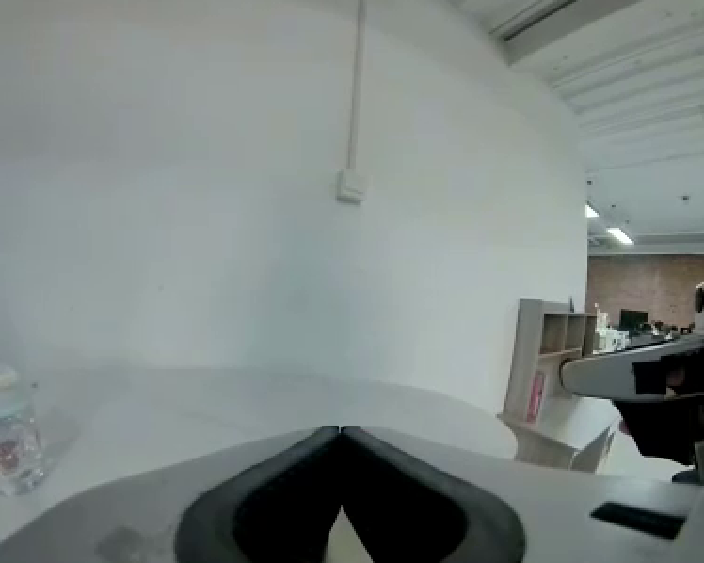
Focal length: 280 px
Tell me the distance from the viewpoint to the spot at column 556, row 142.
That's 156.2 centimetres.
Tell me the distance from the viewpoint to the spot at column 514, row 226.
That's 131.1 centimetres.
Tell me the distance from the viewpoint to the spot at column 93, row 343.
That's 57.8 centimetres.
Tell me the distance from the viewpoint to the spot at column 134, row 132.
That's 60.9 centimetres.
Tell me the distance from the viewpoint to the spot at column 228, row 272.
That's 74.3 centimetres.
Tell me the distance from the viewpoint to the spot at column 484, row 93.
That's 121.9 centimetres.
